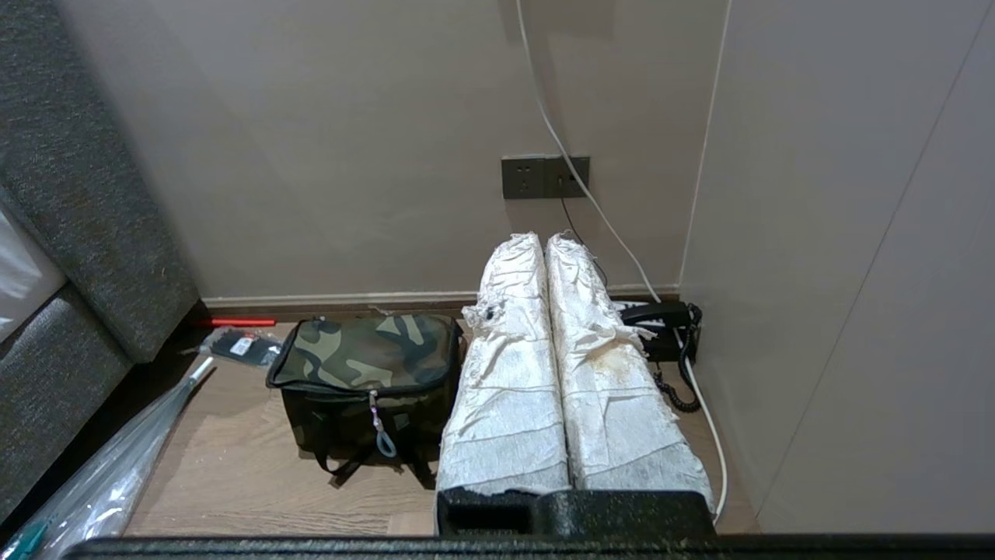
The camouflage lid located at (375, 352) — real length? (Unit: meters) Roughly is fine. Leave out the unit.
0.31

